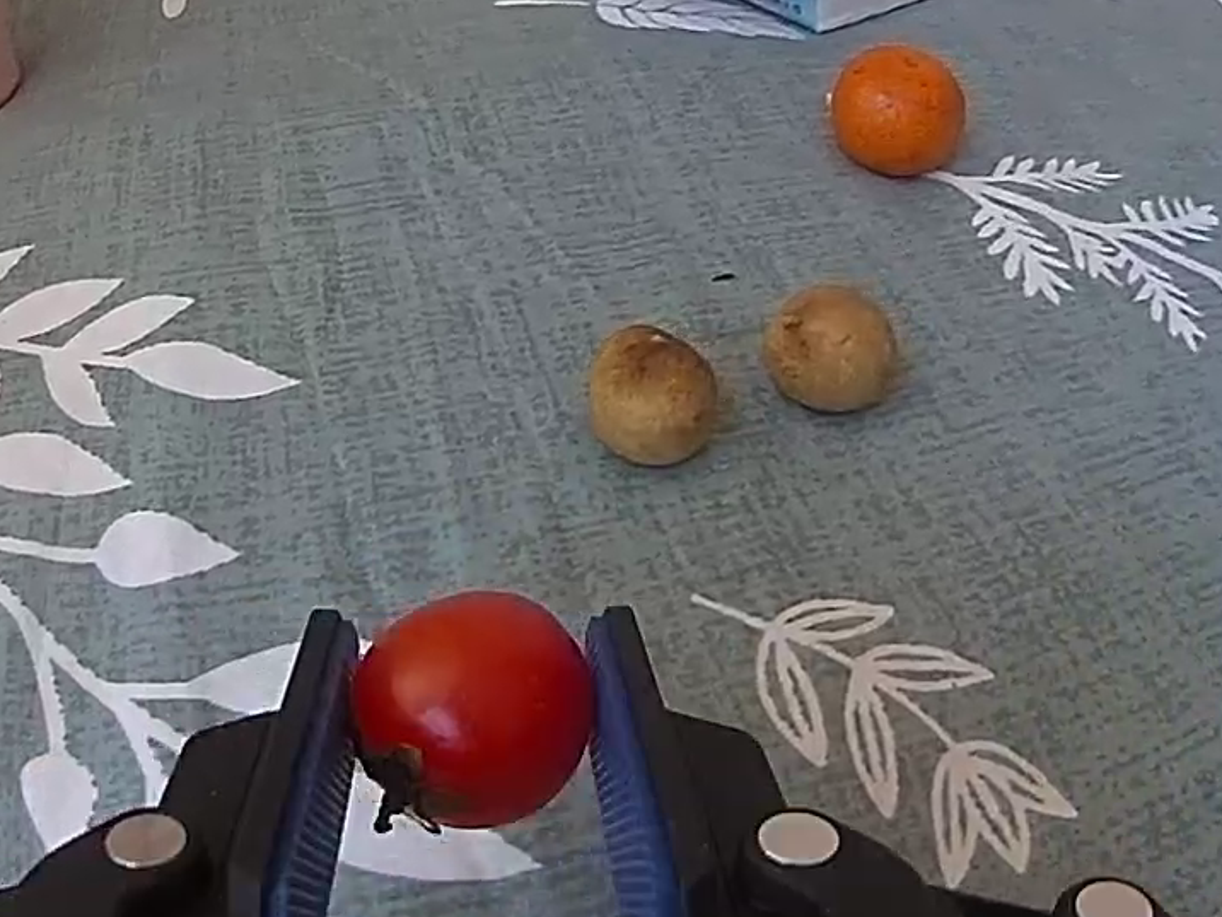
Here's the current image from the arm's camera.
the brown round fruit @ (x=647, y=390) to the round red tomato @ (x=477, y=697) straight line:
10 centimeters.
the round red tomato vs the brown round fruit @ (x=647, y=390) farther:
The brown round fruit.
